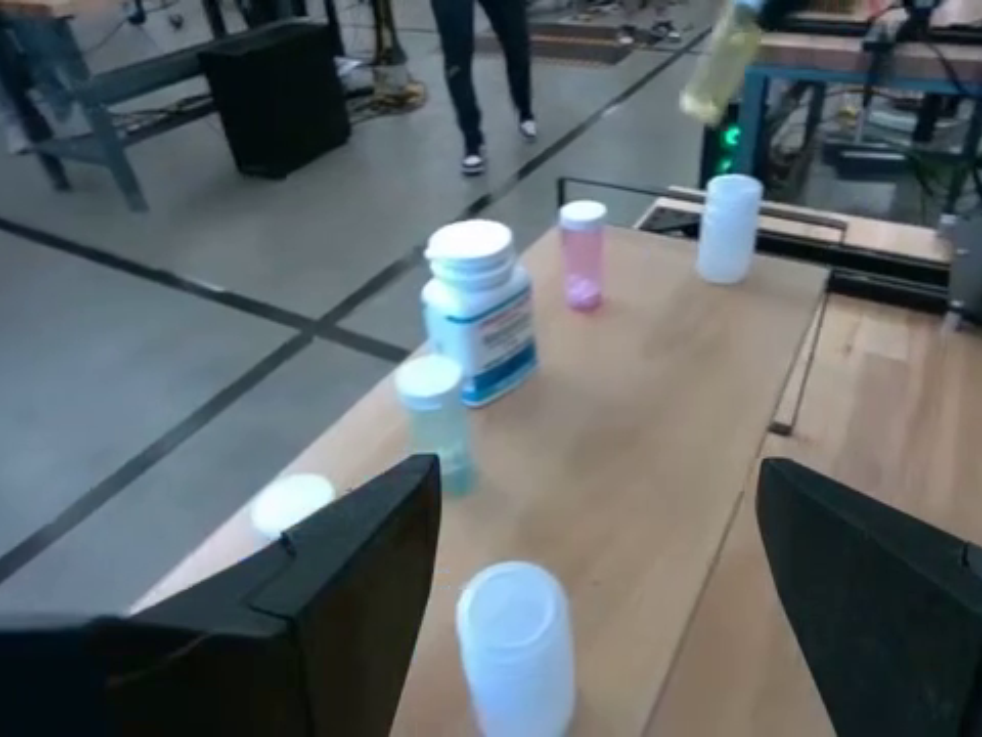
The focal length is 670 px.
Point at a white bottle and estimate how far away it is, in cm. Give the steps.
Pixel: (514, 645)
Endpoints: (461, 652), (574, 647)
Apparent span = sqrt((574 - 461)^2 + (652 - 647)^2) = 113 px
Actual span: about 3.3 cm
Depth = focal length * actual span / apparent span = 670 * 3.3 / 113 = 19.6 cm
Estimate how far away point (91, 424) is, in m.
1.83
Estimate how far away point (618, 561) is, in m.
0.27
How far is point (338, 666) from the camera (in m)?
0.07
